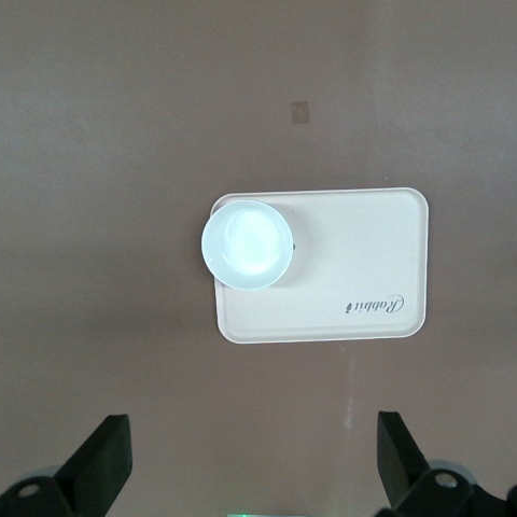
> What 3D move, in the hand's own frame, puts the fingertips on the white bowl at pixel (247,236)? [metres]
left: 0.039 metres; up: 0.063 metres; forward: 0.422 metres
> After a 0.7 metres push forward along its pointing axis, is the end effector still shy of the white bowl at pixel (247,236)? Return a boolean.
false
